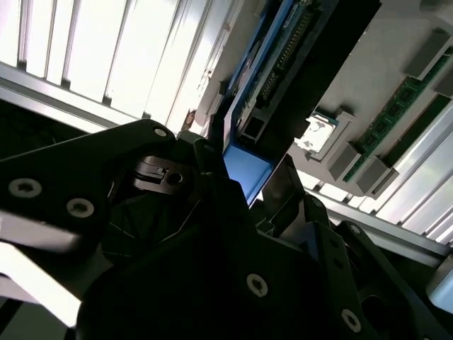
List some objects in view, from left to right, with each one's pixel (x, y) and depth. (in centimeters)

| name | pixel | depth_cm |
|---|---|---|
| white labeled computer chip | [320, 129] | 25.9 |
| green RAM stick | [410, 88] | 23.7 |
| green RAM stick | [439, 102] | 24.9 |

